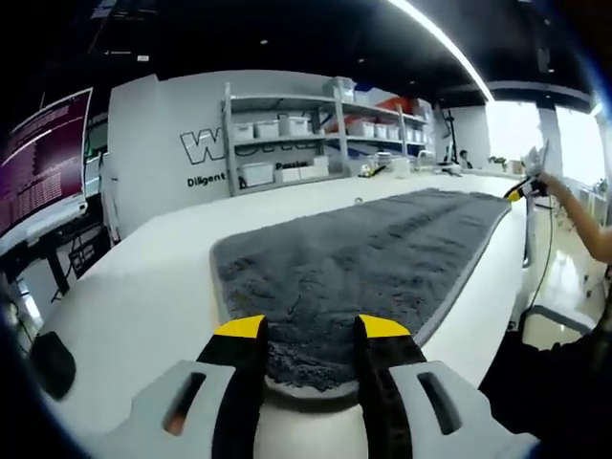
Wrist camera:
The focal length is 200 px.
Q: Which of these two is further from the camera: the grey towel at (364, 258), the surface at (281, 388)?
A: the grey towel at (364, 258)
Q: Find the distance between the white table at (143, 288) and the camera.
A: 19cm
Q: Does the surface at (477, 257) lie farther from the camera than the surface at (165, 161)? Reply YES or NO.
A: NO
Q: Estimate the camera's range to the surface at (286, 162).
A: 293cm
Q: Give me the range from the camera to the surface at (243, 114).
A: 244cm
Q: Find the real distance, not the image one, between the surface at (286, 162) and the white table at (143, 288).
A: 295cm
